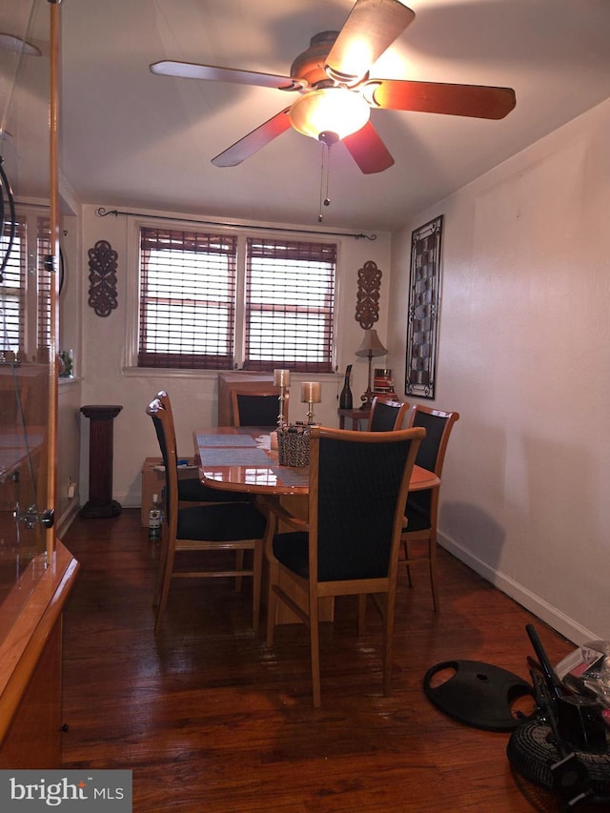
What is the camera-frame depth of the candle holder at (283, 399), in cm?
290.9
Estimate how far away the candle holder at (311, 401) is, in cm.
251.6
